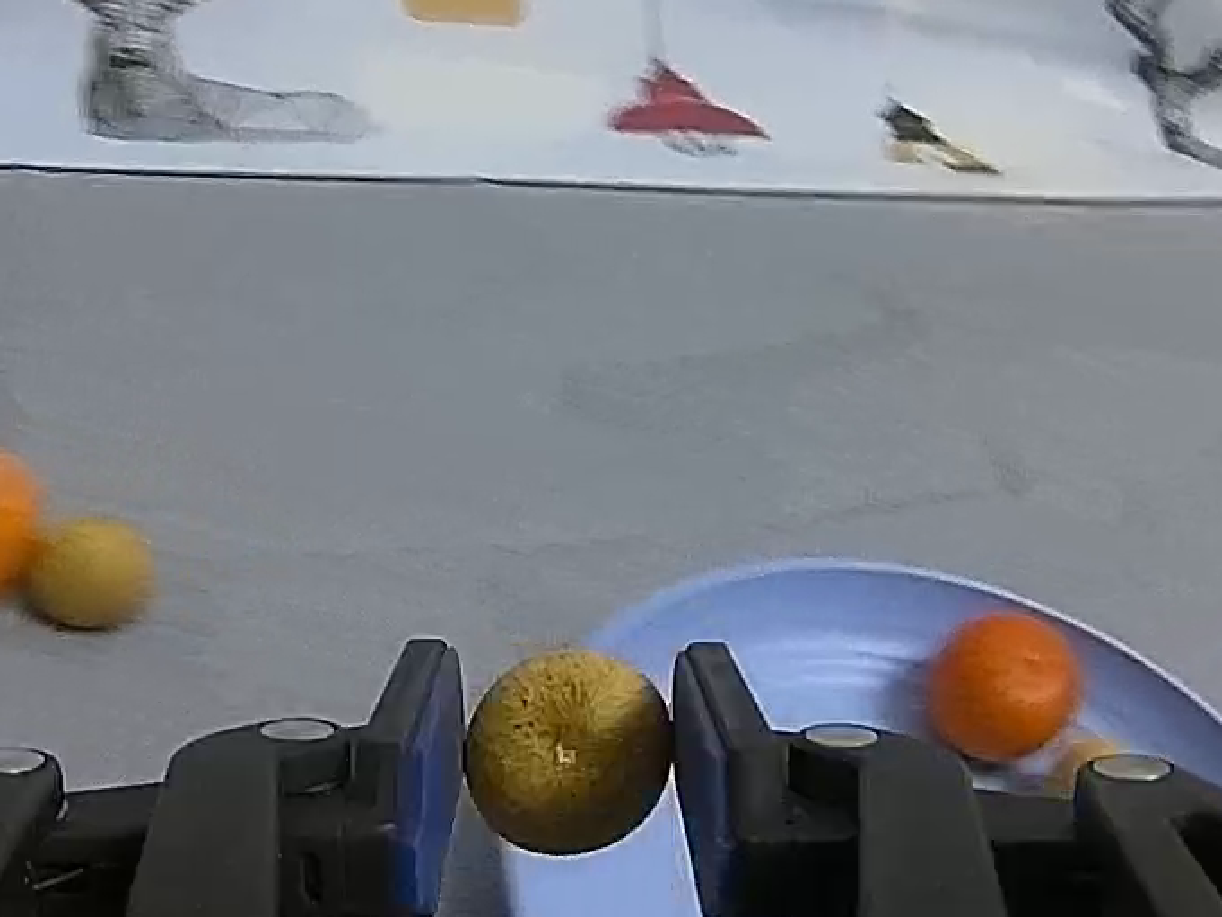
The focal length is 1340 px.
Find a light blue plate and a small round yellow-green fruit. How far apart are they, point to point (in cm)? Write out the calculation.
Light blue plate: pixel (828, 639), depth: about 33.3 cm
Small round yellow-green fruit: pixel (569, 743), depth: about 13.3 cm
Offset across the image: about 7.2 cm
Depth offset = 33.3 - 13.3 = 20.0 cm
Distance = sqrt(offset across the image^2 + depth offset^2) = sqrt(7.2^2 + 20.0^2) = 21.3 cm
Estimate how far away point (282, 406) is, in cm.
38.9
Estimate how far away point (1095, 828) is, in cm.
9.0
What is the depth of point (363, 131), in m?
0.56
